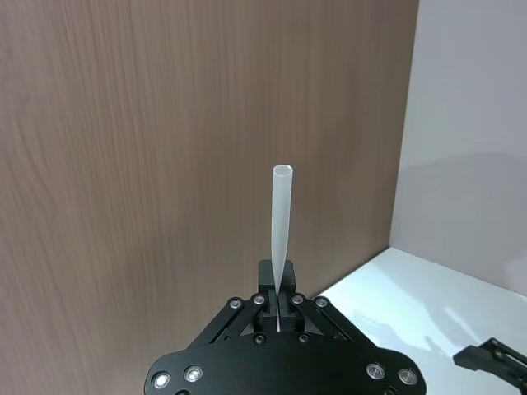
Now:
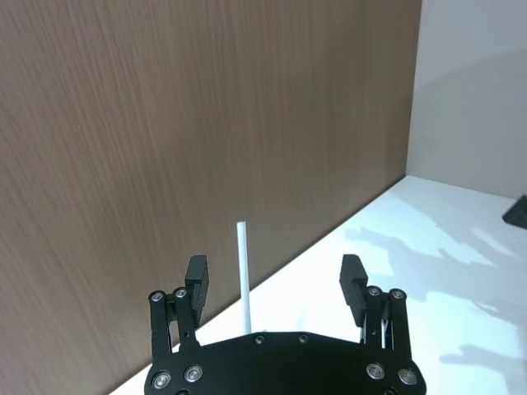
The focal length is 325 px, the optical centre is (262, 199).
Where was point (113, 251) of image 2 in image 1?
[115, 313]
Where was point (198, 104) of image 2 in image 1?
[203, 189]
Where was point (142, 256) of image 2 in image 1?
[139, 318]
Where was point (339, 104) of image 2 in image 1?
[328, 185]
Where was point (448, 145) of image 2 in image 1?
[428, 224]
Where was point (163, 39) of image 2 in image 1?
[181, 139]
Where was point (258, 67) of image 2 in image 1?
[259, 158]
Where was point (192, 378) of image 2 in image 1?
on the gripper
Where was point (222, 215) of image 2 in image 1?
[215, 282]
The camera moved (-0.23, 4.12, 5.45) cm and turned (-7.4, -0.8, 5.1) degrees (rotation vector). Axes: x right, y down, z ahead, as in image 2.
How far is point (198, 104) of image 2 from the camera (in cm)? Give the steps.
Match in image 1: (203, 189)
Lens distortion: small
Corrected for the turn = (203, 189) rotated by (7.4, 0.8, -5.1) degrees = (204, 152)
Shift in y = 152 − 104 = 48 px
Pixels from centre = 152 − 199 = -47 px
Depth = (focal length × move down − pixels from centre × move ahead) / shift = (325 × 4.12 − (-47) × 5.45) / 48 = (1339 − (-256.15)) / 48 = 1595.15 / 48 = 33.2 cm
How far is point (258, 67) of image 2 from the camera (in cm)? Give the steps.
Match in image 1: (259, 158)
Lens distortion: small
Corrected for the turn = (259, 158) rotated by (7.4, 0.8, -5.1) degrees = (258, 115)
Shift in y = 115 − 67 = 48 px
Pixels from centre = 115 − 199 = -84 px
Depth = (focal length × move down − pixels from centre × move ahead) / shift = (325 × 4.12 − (-84) × 5.45) / 48 = (1339 − (-457.8)) / 48 = 1796.8 / 48 = 37.4 cm
